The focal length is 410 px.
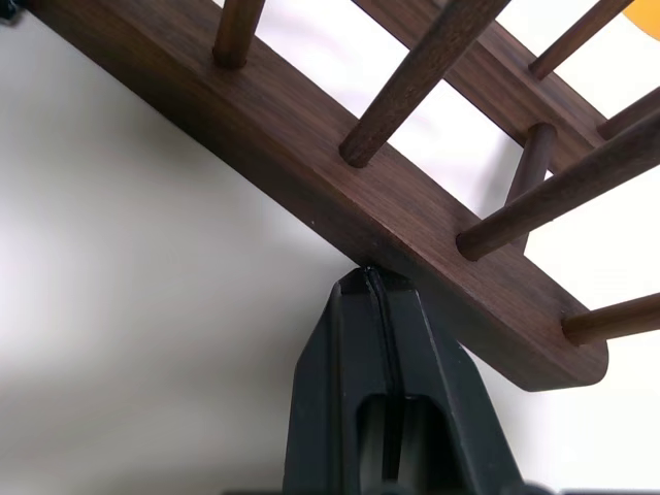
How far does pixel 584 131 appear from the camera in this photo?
16.2cm

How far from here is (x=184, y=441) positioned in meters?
0.079

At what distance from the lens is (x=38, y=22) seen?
95mm

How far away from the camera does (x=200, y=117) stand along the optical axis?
0.309ft

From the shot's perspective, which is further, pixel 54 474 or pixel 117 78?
pixel 117 78

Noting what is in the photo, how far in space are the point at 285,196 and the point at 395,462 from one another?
0.208 ft

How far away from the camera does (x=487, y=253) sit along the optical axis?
0.090 metres

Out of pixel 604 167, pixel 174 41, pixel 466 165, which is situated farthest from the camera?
pixel 466 165

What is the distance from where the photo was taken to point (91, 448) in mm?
74

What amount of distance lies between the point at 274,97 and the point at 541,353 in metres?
0.087

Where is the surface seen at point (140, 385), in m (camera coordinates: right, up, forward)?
(-0.037, -0.027, 0.081)

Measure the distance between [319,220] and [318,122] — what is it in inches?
0.92

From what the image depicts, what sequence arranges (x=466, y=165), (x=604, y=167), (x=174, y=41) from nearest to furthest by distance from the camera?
(x=604, y=167) < (x=174, y=41) < (x=466, y=165)

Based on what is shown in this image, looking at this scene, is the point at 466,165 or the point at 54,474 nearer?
the point at 54,474

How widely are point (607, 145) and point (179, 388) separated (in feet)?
0.293

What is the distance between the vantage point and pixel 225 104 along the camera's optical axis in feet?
0.287

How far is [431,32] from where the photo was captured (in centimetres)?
6.6

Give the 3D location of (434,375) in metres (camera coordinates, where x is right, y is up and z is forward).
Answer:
(0.017, -0.020, 0.063)

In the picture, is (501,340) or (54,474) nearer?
(54,474)

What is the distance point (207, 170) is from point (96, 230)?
29 millimetres

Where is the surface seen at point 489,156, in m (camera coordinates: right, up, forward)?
(0.066, 0.037, 0.163)

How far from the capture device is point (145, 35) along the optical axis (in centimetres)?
8.4
